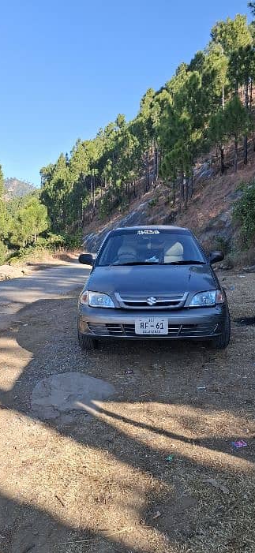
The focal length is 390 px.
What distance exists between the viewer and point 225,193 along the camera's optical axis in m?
30.1

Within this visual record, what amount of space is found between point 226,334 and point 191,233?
1.99 meters

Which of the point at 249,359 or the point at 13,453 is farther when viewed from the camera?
the point at 249,359

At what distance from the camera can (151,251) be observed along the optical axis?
5259mm

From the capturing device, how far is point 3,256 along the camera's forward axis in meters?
54.9

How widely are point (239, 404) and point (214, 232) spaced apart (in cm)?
1930

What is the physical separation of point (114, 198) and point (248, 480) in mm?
64250

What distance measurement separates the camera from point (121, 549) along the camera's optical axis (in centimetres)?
168

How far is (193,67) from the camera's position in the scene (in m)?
59.1

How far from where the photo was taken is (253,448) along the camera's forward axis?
2.45 meters

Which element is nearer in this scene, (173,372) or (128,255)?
(173,372)

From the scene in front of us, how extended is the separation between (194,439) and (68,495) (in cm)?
93

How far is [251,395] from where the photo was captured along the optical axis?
10.6 feet

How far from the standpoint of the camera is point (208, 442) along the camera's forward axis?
8.28 ft

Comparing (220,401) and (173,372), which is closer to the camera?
(220,401)

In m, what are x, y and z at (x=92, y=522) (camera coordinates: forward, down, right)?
(1.85, 1.18, -0.17)

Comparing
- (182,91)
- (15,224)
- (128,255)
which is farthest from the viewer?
(15,224)

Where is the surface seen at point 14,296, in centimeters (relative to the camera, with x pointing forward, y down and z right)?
(976, 50, -284)

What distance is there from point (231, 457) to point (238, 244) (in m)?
14.8

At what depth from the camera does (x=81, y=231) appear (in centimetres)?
6337

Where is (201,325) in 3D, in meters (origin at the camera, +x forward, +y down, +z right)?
(3.84, 0.49, 0.74)

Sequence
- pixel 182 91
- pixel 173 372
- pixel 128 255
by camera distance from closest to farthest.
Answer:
pixel 173 372, pixel 128 255, pixel 182 91

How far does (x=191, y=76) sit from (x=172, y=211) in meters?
12.1
